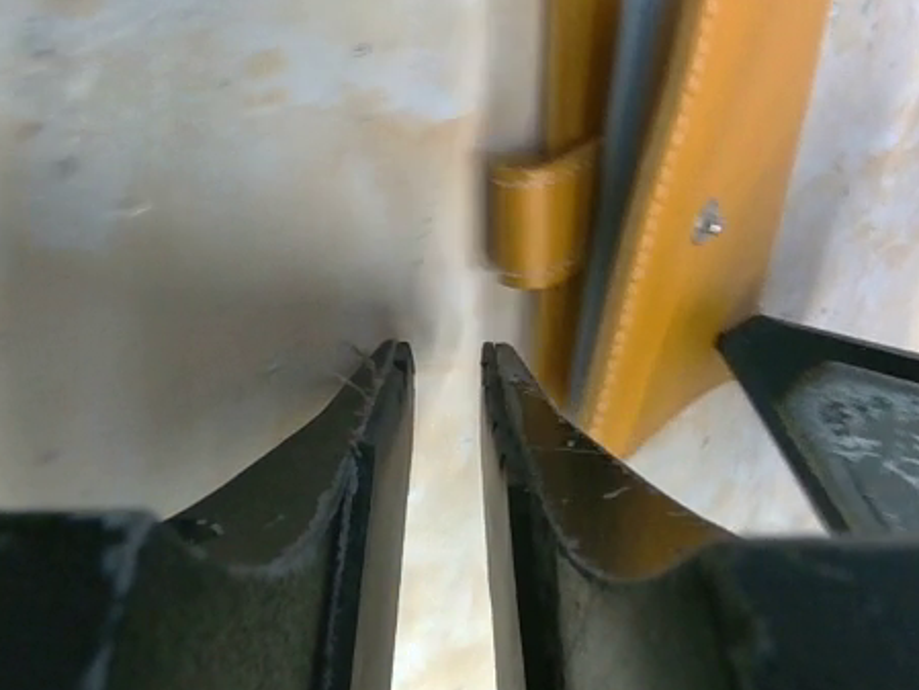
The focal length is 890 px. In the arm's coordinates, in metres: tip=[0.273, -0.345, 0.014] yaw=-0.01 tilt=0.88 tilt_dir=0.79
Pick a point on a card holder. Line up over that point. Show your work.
Card holder: pixel (680, 95)
Spot straight below the gripper: (407, 349)
Gap right in the picture ≈ 0.033 m
Gap up in the picture ≈ 0.044 m
Picture right, in the arm's axes = (cos(yaw), sin(yaw)) = (cos(-0.01), sin(-0.01)) = (1.000, -0.010)
Picture up, in the arm's axes = (-sin(yaw), cos(yaw)) = (0.010, 1.000)
Move = gap right · picture right + gap up · picture up = 0.033 · (1.000, -0.010) + 0.044 · (0.010, 1.000) = (0.033, 0.044) m
Target = tip + move = (0.273, -0.345) + (0.033, 0.044) = (0.306, -0.301) m
Length of the move = √(0.033² + 0.044²) = 0.055 m
Lined up already (within 0.02 m)? 0.055 ≥ 0.02, so no
